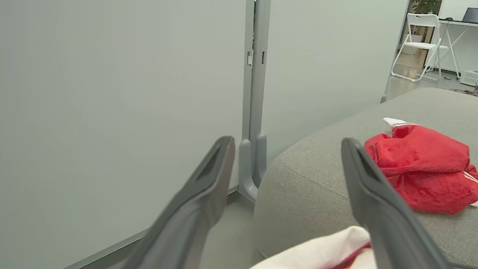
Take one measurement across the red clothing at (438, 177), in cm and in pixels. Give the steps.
Real size ≈ 16.9 cm
Edges: (398, 124), (462, 209)
Size in the image = √((462 − 398)² + (209 − 124)²) = 106 px
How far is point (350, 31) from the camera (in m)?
1.047
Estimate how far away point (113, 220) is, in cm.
59.3
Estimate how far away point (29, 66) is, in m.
0.400
